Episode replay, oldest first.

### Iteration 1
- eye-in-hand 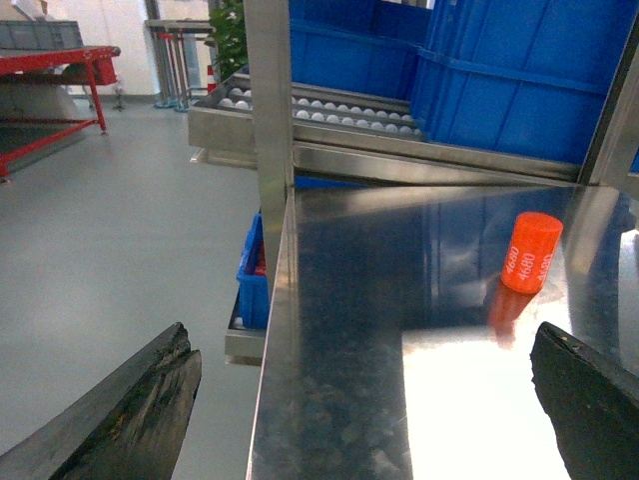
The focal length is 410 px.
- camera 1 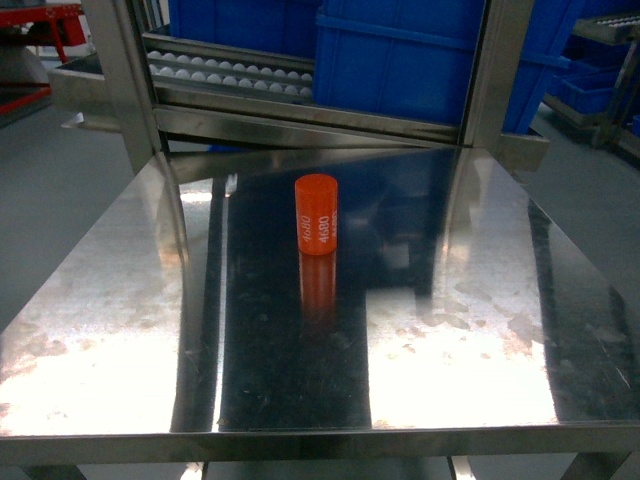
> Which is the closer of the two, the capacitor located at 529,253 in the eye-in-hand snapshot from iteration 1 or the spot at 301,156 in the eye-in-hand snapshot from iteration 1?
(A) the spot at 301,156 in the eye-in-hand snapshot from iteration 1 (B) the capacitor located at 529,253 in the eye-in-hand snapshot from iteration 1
B
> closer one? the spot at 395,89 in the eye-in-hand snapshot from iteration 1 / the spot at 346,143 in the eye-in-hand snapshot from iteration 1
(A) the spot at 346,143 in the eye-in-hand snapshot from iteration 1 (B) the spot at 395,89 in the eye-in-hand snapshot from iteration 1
A

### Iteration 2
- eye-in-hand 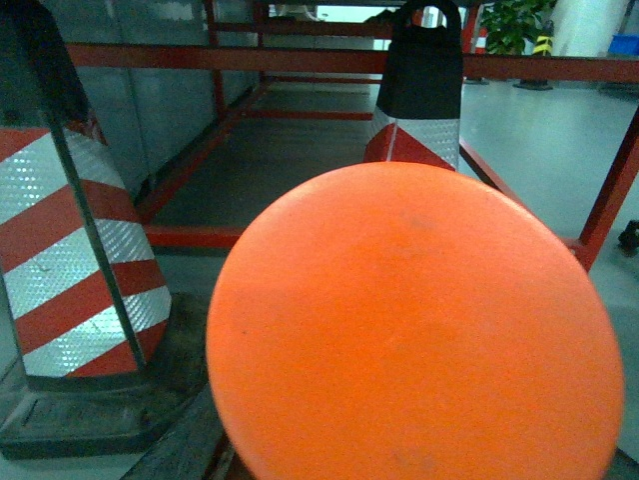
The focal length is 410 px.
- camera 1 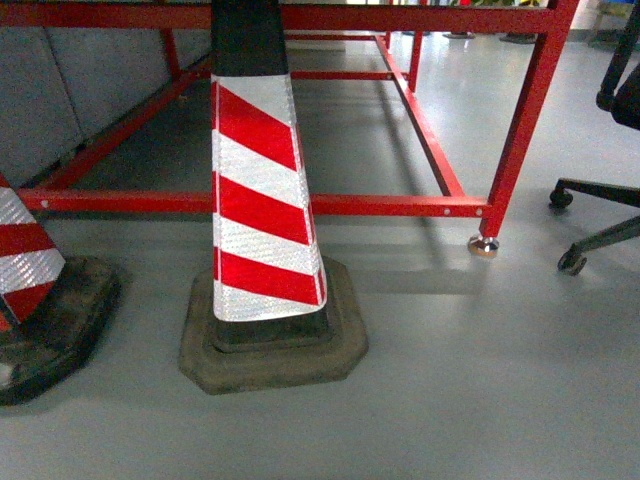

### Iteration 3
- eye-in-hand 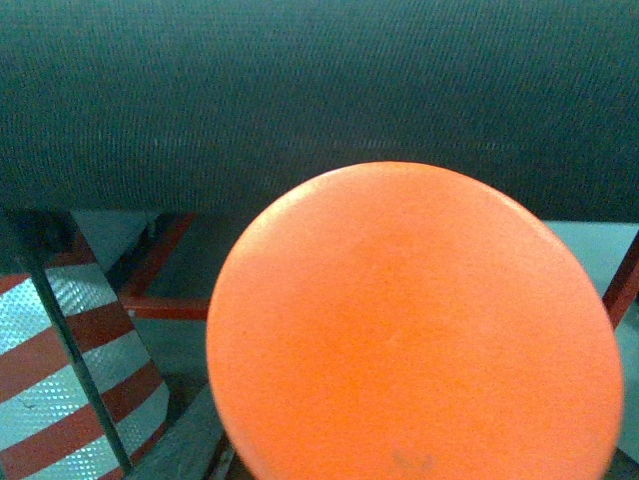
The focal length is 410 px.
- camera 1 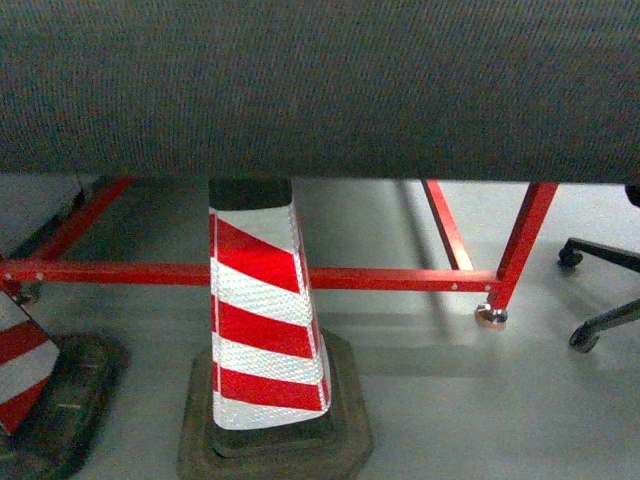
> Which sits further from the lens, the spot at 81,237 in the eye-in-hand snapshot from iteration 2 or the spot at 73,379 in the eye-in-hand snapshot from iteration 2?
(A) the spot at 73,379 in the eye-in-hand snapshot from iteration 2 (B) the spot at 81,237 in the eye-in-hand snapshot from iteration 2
A
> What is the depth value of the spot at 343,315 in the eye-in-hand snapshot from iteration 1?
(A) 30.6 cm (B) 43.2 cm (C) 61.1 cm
B
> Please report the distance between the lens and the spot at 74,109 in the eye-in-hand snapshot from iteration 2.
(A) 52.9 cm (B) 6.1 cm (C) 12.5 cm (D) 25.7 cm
A
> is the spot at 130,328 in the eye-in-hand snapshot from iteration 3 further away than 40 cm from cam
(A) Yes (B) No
A
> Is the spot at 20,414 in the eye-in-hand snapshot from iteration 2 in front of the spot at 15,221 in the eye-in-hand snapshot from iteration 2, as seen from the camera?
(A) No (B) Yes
A
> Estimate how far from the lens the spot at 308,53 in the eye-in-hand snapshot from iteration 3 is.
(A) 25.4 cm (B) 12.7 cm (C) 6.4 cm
B
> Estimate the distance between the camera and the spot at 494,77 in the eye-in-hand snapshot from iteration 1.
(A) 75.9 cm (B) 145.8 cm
A
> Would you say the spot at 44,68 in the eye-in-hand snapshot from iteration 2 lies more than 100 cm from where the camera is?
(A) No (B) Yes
A
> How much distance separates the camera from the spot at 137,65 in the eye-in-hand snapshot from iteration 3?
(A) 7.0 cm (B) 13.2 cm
B
